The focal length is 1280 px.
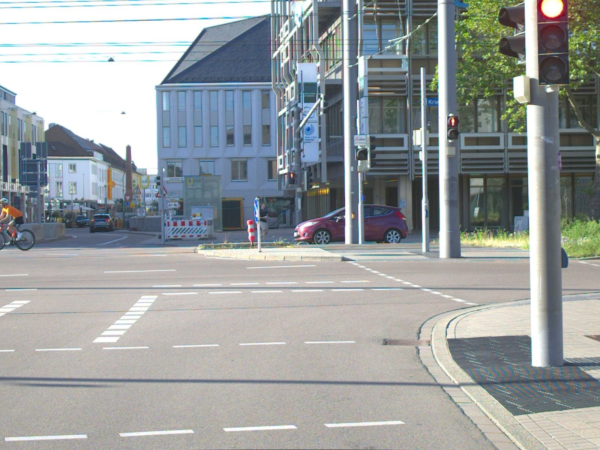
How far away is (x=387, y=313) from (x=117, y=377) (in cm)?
672

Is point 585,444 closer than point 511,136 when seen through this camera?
Yes

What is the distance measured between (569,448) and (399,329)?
6.93 m

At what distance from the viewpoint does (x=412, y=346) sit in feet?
44.2

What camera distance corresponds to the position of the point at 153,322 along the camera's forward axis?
1582 centimetres

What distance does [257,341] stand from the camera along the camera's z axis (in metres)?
13.7

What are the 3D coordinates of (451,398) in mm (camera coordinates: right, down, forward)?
(1168, 1327, 9896)

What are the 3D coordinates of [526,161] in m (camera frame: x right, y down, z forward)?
(11.88, -3.32, 67.44)

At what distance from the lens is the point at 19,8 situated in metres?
33.6

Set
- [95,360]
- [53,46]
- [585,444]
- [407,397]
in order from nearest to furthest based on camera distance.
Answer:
[585,444] < [407,397] < [95,360] < [53,46]

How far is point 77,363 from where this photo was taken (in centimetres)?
1183

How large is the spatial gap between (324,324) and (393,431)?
7.10 meters

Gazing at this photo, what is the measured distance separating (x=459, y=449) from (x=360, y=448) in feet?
1.98

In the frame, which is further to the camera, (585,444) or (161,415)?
(161,415)

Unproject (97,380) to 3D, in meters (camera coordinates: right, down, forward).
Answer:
(-1.72, 1.31, 10.88)

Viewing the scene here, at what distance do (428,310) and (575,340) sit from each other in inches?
161

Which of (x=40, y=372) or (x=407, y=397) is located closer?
(x=407, y=397)

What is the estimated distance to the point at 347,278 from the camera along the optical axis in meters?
23.9

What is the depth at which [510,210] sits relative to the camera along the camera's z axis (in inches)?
2984

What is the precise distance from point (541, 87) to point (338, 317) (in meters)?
52.1

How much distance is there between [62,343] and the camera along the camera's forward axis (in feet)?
44.3

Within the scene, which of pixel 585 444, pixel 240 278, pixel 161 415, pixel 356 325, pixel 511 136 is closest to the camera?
pixel 585 444

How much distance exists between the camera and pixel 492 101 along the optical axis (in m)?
70.8
